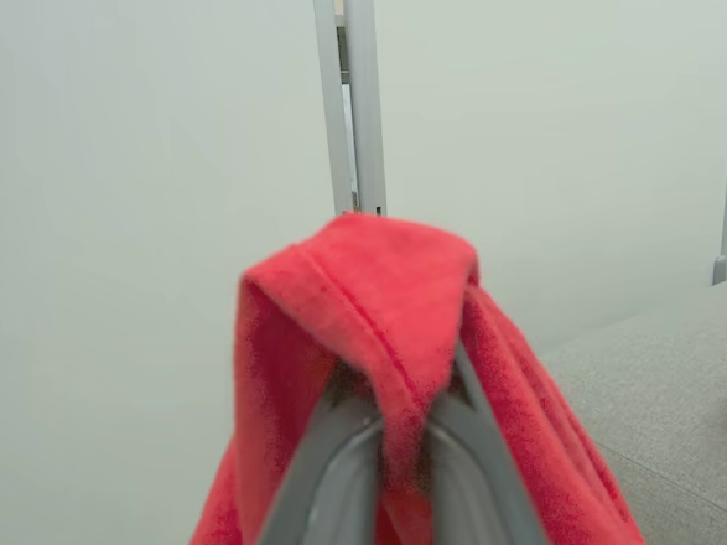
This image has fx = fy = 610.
<question>Find the distance between the surface at [67, 211] and the surface at [144, 509].
a) 0.370 m
b) 0.774 m
c) 3.383 m
d) 1.618 m</question>
<answer>a</answer>
<question>Find the distance between the surface at [669, 296] and the surface at [93, 291].
a) 0.581 m
b) 1.136 m</question>
<answer>b</answer>
<question>Find the distance between the surface at [660, 394] and the surface at [560, 185].
a) 0.549 m
b) 0.306 m</question>
<answer>a</answer>
<question>Please verify whether the lens is less than 0.3 m from the surface at [660, 394].
a) Yes
b) No</question>
<answer>b</answer>
